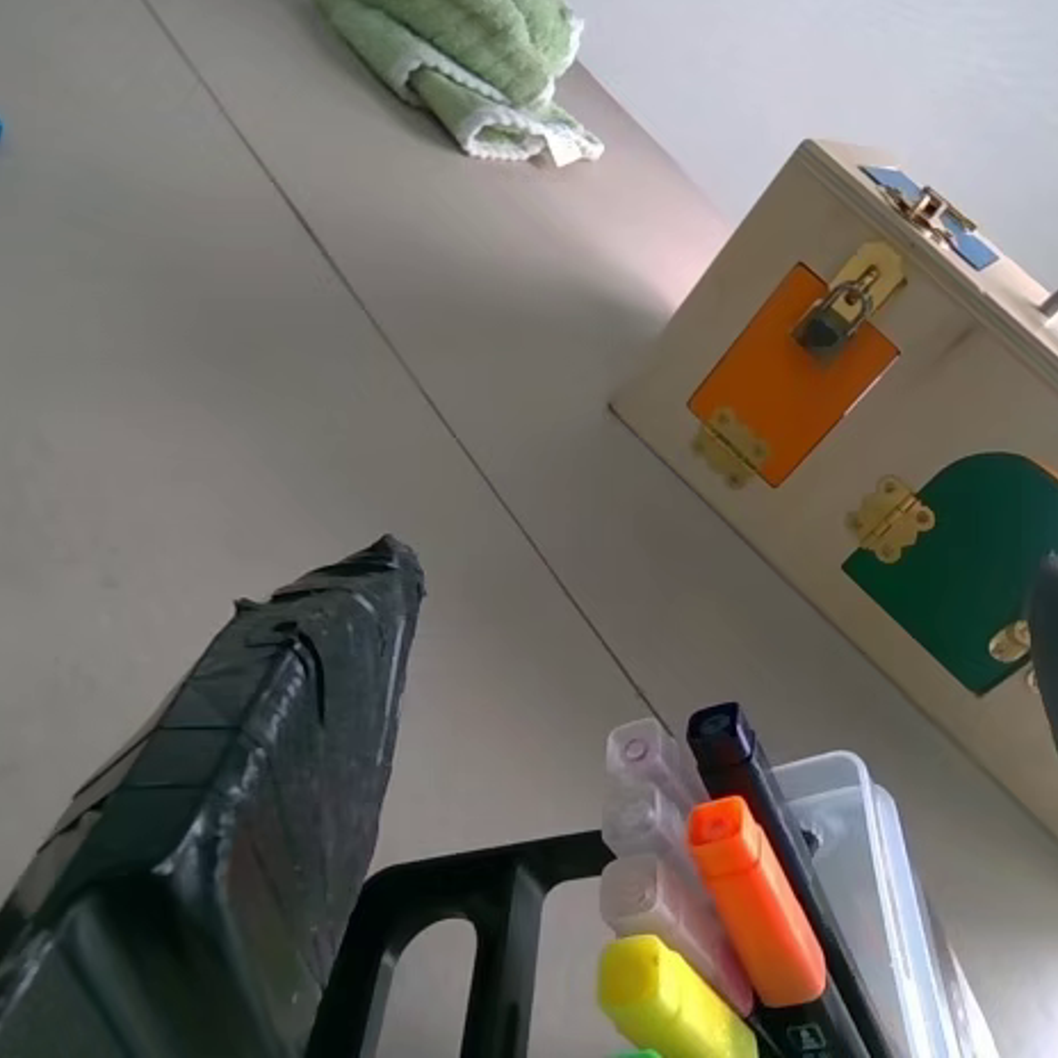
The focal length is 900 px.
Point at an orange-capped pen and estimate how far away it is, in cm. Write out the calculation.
Location: (746, 865)
Endpoints: (704, 804), (803, 1002)
Size in the image = √((803 − 704)² + (1002 − 804)²) = 221 px
Physical size ≈ 2.7 cm
Distance = focal length × physical size / size in the image = 900 × 2.7 / 221 = 11.0 cm
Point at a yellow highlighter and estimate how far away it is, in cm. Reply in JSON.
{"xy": [662, 988], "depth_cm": 9.6}
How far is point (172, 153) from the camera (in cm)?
30.7
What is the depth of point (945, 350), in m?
0.285
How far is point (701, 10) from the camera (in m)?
0.711
